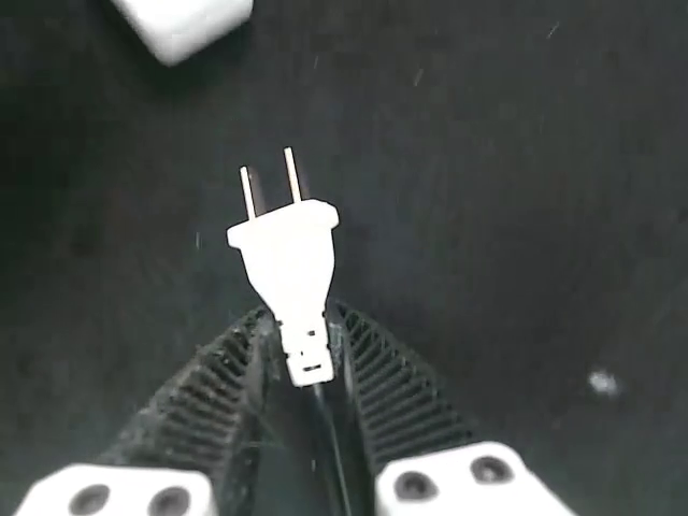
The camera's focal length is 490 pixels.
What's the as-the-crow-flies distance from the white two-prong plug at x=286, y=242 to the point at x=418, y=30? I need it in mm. I get 76 millimeters.
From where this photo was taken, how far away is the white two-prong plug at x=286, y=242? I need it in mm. Depth: 112 millimeters.
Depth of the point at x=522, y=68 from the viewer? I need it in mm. The point at x=522, y=68 sits about 148 millimeters away.
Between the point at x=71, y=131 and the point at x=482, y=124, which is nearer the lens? The point at x=71, y=131 is closest.
